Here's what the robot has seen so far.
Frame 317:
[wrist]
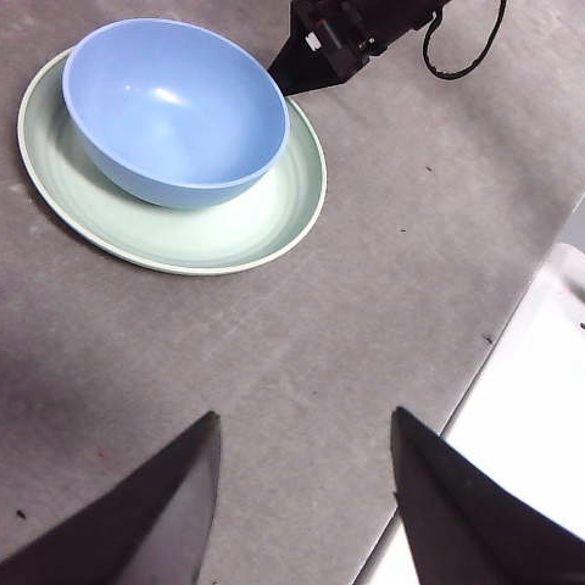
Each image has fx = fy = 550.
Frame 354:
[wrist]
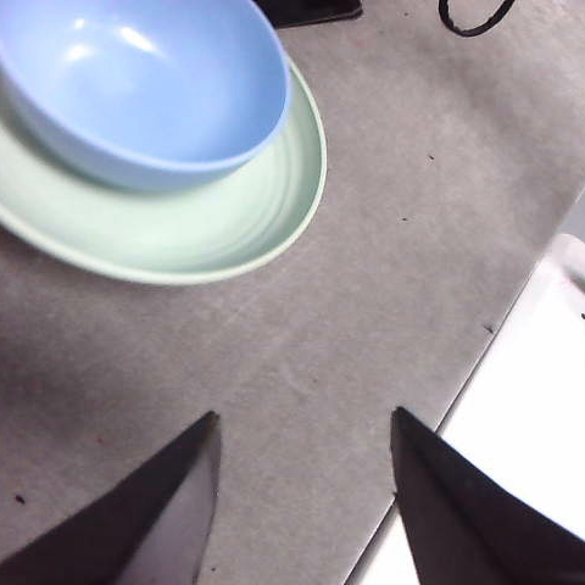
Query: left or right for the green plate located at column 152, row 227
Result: Left, that's it.
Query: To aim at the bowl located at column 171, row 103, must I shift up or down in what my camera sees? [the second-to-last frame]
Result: Camera frame says up.
